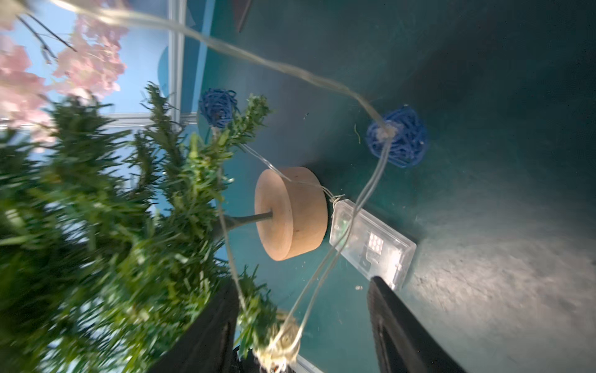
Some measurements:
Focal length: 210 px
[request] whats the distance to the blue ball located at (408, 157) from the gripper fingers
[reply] It's 12.2 cm.
